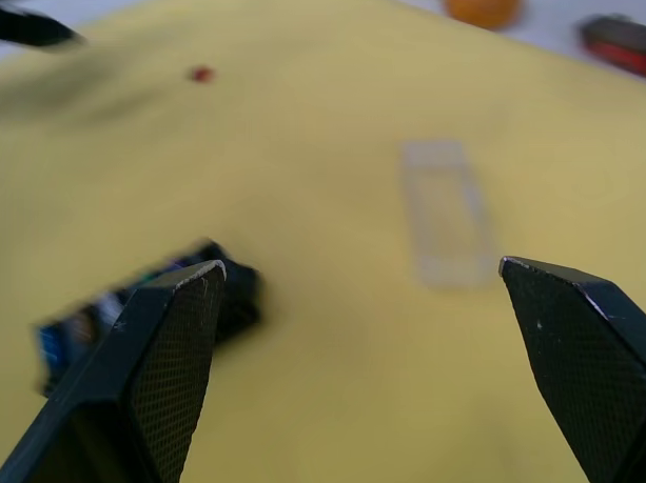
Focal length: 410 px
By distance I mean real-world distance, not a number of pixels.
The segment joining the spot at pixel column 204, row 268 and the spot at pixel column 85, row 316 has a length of 13 centimetres.
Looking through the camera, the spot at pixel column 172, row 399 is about 7 centimetres away.
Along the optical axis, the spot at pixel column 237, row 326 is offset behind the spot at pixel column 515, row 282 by 10 centimetres.
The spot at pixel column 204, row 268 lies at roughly 9 centimetres from the camera.
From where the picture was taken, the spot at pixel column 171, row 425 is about 7 centimetres away.
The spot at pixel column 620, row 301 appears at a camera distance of 7 centimetres.
